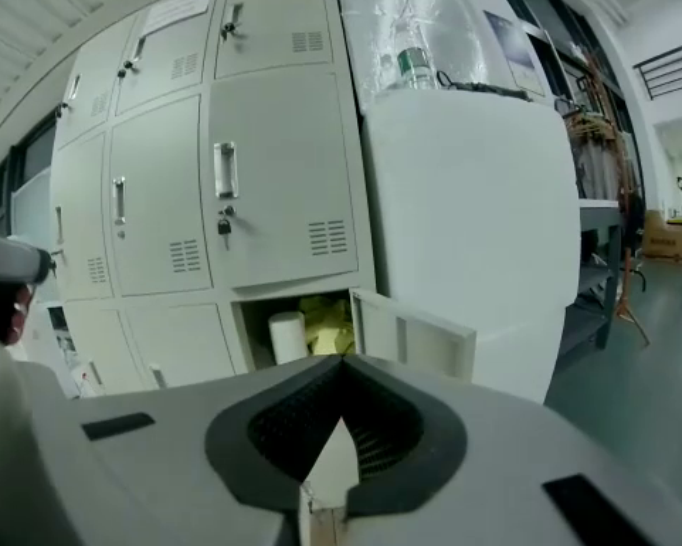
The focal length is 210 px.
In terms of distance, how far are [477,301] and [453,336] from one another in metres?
0.226

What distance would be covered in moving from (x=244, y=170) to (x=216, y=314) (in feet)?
0.949

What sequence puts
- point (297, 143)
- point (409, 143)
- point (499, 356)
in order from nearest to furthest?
point (409, 143) < point (297, 143) < point (499, 356)

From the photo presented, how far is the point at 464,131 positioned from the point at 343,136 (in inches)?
9.06

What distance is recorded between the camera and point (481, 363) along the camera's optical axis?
0.407m

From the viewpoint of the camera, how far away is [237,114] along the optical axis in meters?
0.329

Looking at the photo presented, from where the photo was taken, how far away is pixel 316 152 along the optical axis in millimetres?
362

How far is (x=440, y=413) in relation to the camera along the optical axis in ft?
0.178

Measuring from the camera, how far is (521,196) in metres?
0.337

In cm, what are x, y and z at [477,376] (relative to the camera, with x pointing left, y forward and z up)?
(-30.3, 41.3, -23.9)

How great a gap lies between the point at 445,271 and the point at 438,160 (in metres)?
0.201

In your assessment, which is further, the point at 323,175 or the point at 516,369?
the point at 516,369

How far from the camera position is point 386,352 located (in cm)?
35.2

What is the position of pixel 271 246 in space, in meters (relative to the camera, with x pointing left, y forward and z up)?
(0.127, 0.379, 0.048)

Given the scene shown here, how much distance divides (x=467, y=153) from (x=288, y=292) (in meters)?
0.429

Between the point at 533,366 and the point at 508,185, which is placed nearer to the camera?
the point at 508,185

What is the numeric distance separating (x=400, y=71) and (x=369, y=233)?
0.367 m

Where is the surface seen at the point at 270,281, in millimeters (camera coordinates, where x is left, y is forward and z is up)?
(132, 389, -17)

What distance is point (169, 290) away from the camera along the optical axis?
15.33 inches

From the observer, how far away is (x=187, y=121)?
0.328 m

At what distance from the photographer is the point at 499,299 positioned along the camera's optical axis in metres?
0.385

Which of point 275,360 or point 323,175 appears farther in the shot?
point 275,360

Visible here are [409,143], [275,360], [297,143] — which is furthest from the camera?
[275,360]
